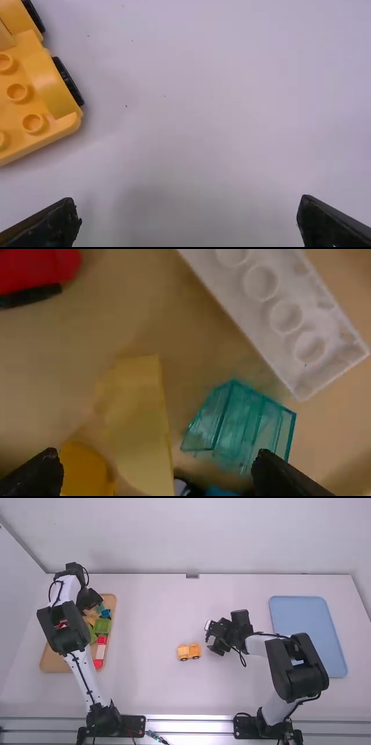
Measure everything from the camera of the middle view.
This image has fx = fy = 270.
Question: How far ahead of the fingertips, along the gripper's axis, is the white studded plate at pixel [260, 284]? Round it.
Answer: 3 centimetres.

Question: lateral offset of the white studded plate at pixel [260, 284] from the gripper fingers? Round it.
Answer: Right by 4 centimetres.

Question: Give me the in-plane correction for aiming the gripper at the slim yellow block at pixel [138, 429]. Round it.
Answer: Left by 1 centimetre / up by 1 centimetre.

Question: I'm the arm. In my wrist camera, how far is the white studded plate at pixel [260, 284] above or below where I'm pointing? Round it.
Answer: Up by 6 centimetres.

